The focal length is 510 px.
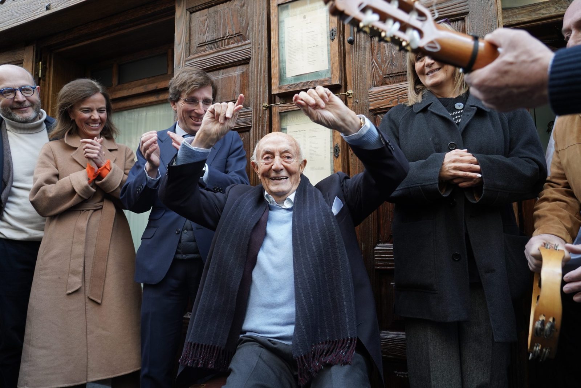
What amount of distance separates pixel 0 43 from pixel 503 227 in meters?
5.20

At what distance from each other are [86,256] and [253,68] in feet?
5.70

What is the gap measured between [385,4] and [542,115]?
260 centimetres

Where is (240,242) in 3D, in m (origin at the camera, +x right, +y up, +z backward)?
(-0.24, -0.23, -2.41)

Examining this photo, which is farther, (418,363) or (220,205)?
(220,205)

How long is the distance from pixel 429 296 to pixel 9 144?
2926 millimetres

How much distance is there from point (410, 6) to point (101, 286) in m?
2.45

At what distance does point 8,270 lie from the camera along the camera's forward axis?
3281 millimetres

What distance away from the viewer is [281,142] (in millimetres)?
2582

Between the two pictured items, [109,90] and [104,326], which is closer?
[104,326]

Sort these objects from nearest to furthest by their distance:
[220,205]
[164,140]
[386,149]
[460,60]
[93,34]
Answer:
[460,60] → [386,149] → [220,205] → [164,140] → [93,34]

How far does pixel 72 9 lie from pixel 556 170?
4161 mm

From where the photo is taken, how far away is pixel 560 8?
3064 mm

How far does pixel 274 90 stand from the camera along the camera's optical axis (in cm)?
358

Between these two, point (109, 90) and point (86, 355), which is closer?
point (86, 355)

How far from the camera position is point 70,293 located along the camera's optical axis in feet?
9.93

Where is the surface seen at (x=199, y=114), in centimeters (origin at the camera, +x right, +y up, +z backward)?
(-58, 50, -321)

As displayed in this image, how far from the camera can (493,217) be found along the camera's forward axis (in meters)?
2.21

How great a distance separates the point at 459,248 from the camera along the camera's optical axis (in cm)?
219

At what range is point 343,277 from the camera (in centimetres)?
227

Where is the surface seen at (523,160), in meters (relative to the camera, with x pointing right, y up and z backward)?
(1.02, 0.14, -2.22)

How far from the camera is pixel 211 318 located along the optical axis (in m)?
2.34

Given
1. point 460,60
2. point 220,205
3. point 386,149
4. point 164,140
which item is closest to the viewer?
point 460,60
